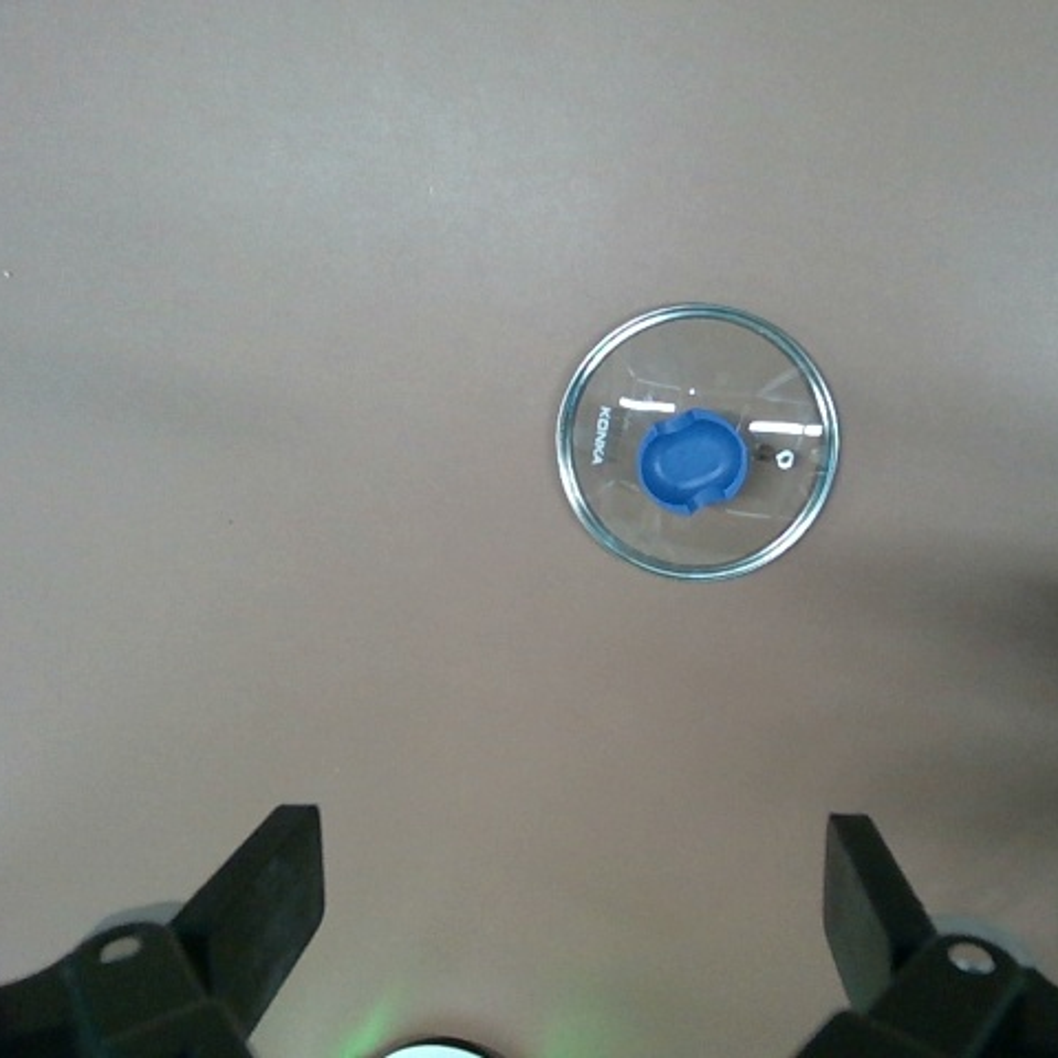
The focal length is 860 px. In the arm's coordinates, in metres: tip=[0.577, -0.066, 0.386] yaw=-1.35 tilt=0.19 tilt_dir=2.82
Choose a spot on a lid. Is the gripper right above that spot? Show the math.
Lid: at (693, 441)
Spot straight below the gripper: (666, 501)
Error right in the picture ≈ 0.015 m
Error up in the picture ≈ 0.035 m
Picture right, in the arm's axes = (cos(yaw), sin(yaw)) = (cos(-1.35), sin(-1.35)) = (0.219, -0.976)
Picture up, in the arm's axes = (-sin(yaw), cos(yaw)) = (0.976, 0.219)
Move = error right * picture right + error up * picture up = 0.015 * (0.219, -0.976) + 0.035 * (0.976, 0.219) = (0.037, -0.007) m
New position = tip + move = (0.577, -0.066) + (0.037, -0.007) = (0.614, -0.073) m
Distance to move = sqrt(0.037^2 + (-0.007)^2) = 0.038 m
Lined up (within 0.02 m)? 0.038 >= 0.02, so no
